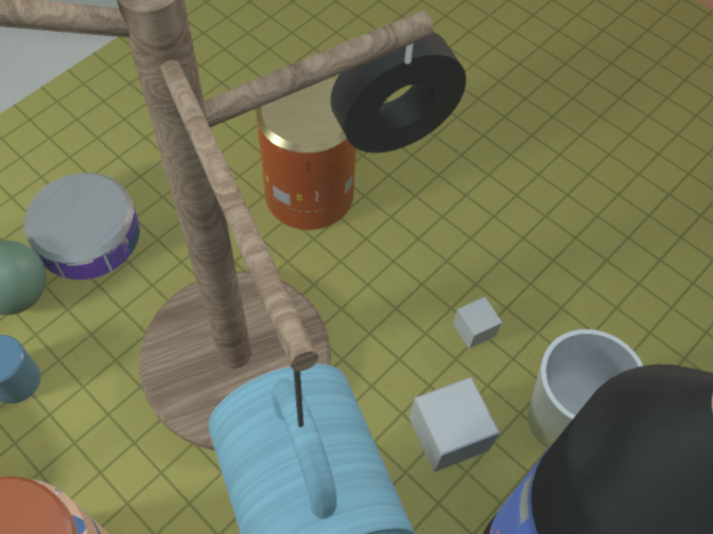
How far back from the lens is the ball at (x=5, y=278)?
=> 56.4 cm
At what distance from the camera does the can at (x=82, y=226) appear?
=> 60.7 cm
Find the distance between the block at (x=476, y=322) and the camera.
=> 59.1 cm
Between the cylinder at (x=5, y=369) and the surface at (x=458, y=46), which is at greater depth?
=> the surface at (x=458, y=46)
